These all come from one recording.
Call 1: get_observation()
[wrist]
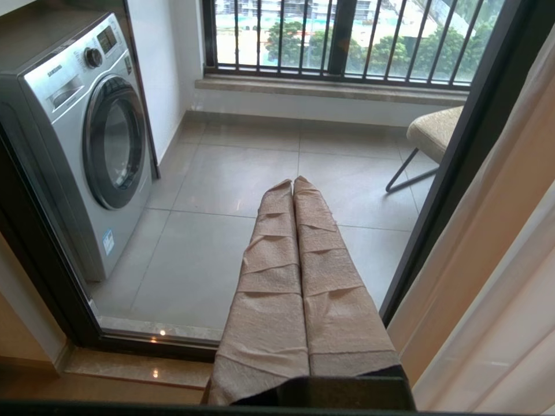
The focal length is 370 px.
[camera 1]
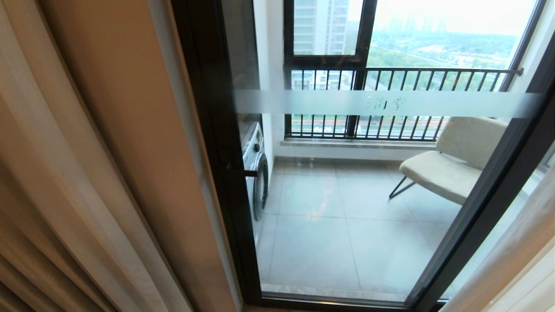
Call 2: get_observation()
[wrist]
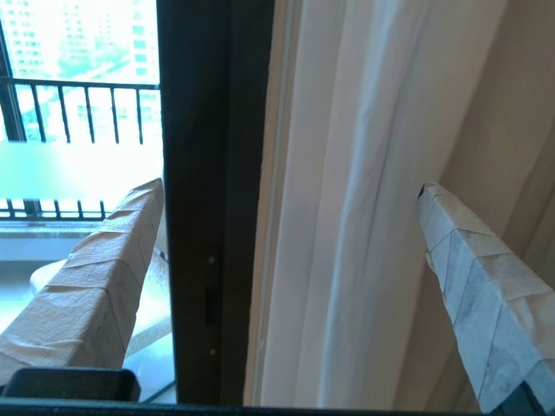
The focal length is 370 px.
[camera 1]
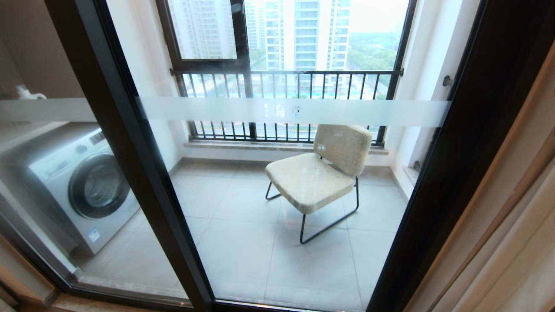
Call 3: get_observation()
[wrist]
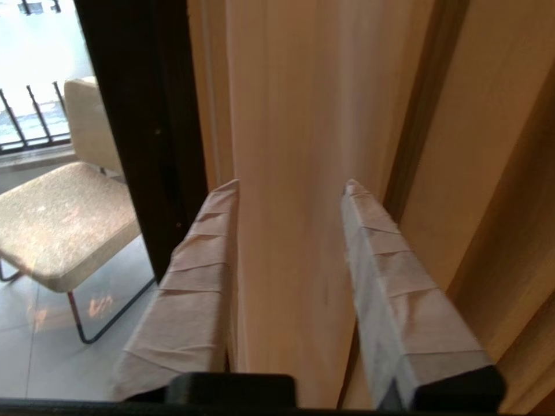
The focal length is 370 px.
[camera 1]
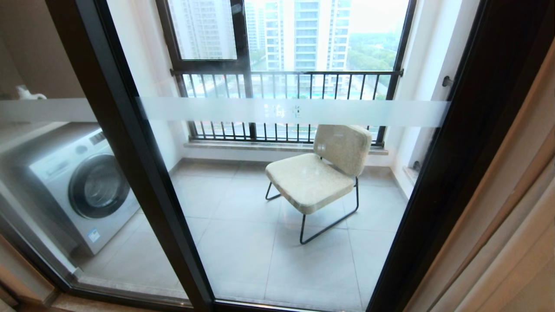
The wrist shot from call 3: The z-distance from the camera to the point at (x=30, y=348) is 54 inches.
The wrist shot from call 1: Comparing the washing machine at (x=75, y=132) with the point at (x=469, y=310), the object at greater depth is the washing machine at (x=75, y=132).
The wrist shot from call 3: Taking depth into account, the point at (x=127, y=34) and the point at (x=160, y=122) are 4 inches apart.
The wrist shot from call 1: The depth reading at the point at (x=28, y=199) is 31 inches.
